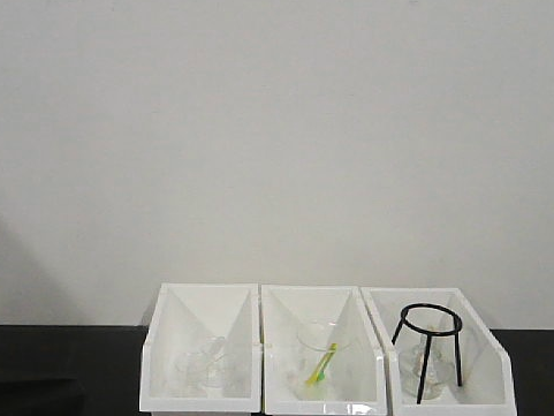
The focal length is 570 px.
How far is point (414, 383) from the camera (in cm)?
83.5
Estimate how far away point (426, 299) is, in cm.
89.3
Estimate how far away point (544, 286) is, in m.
0.96
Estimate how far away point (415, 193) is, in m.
0.90
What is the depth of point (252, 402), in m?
0.72
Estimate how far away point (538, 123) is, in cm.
85.5
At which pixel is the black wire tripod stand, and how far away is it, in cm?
(402, 322), 89.6 cm
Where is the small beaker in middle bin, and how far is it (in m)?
(313, 339), 0.905 m
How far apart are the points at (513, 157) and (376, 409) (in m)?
0.46
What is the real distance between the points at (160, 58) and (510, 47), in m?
0.50
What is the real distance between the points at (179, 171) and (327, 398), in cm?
41.3
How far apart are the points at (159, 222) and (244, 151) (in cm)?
18.1
